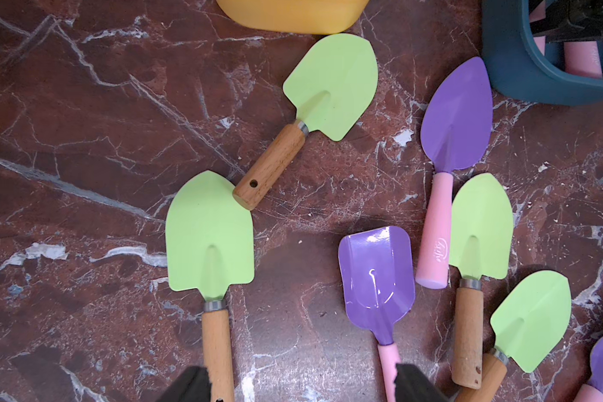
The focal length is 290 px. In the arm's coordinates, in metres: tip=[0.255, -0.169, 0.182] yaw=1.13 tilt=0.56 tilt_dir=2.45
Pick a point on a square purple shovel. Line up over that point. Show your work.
Square purple shovel: at (376, 268)
Where the gripper would land: (272, 289)
Error right in the picture ≈ 0.093 m
Error up in the picture ≈ 0.017 m
Picture right, in the arm's axes = (cos(yaw), sin(yaw)) = (cos(1.13), sin(1.13)) = (0.427, 0.904)
Picture up, in the arm's axes = (-sin(yaw), cos(yaw)) = (-0.904, 0.427)
Move = error right · picture right + error up · picture up = 0.093 · (0.427, 0.904) + 0.017 · (-0.904, 0.427) = (0.024, 0.091) m
Goal = tip + move = (0.255, -0.169) + (0.024, 0.091) = (0.279, -0.078) m
Length of the move = √(0.024² + 0.091²) = 0.094 m
Lined up before the move (within 0.02 m)? 0.094 ≥ 0.02, so no
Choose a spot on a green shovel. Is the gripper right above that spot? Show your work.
Green shovel: at (209, 232)
Where the gripper would land: (272, 289)
Error right in the picture ≈ -0.056 m
Error up in the picture ≈ 0.049 m
Picture right, in the arm's axes = (cos(yaw), sin(yaw)) = (cos(1.13), sin(1.13)) = (0.427, 0.904)
Picture up, in the arm's axes = (-sin(yaw), cos(yaw)) = (-0.904, 0.427)
Move = error right · picture right + error up · picture up = -0.056 · (0.427, 0.904) + 0.049 · (-0.904, 0.427) = (-0.068, -0.030) m
Goal = tip + move = (0.255, -0.169) + (-0.068, -0.030) = (0.187, -0.199) m
Length of the move = √((-0.068)² + (-0.030)²) = 0.074 m
Lined up (within 0.02 m)? 0.074 ≥ 0.02, so no
